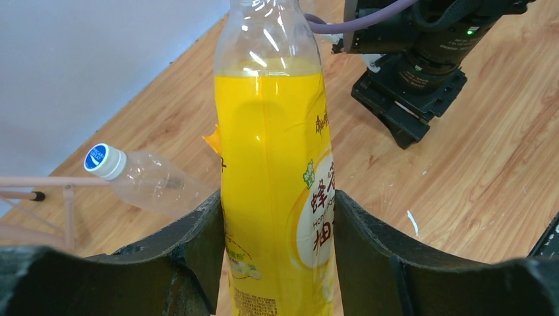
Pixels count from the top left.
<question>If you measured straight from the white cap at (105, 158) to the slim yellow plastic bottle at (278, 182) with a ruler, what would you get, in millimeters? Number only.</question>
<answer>224</answer>
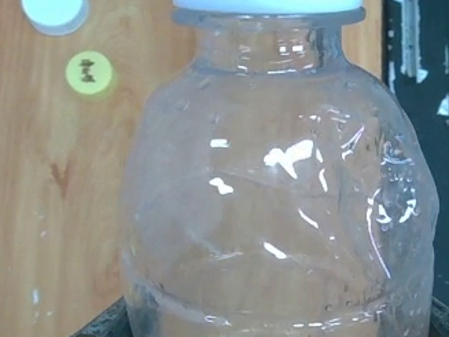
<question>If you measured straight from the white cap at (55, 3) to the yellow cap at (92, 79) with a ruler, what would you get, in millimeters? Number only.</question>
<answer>55</answer>
